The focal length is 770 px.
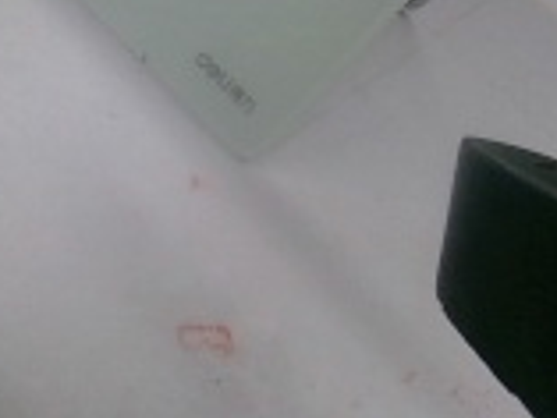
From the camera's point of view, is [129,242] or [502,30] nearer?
[129,242]

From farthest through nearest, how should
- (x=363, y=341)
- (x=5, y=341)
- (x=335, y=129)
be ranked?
(x=335, y=129) > (x=363, y=341) > (x=5, y=341)

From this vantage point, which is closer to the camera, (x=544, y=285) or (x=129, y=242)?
(x=544, y=285)

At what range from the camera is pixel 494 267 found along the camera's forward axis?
101mm

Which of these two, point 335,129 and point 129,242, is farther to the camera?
point 335,129

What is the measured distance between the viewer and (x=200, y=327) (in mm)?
181

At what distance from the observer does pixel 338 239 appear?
0.734ft

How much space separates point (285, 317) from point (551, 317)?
0.109 meters

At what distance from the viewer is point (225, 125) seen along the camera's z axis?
0.718 ft

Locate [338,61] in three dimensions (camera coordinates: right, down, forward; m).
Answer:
(0.015, -0.039, 0.207)

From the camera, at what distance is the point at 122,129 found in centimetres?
20.4

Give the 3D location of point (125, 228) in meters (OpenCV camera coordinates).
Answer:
(-0.037, 0.005, 0.185)

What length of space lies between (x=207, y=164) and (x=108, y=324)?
62 millimetres

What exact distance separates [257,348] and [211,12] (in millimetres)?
93

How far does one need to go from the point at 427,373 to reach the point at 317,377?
1.37 inches

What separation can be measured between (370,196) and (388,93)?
0.056m

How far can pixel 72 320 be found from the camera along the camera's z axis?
0.536 feet

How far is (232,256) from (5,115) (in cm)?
6.8

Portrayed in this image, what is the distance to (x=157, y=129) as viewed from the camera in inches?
8.33

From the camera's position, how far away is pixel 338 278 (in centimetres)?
21.5

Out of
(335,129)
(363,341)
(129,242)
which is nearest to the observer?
(129,242)

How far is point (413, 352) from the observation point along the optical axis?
8.39 inches

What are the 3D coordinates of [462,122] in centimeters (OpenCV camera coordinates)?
(6.5, -3.2, 29.7)
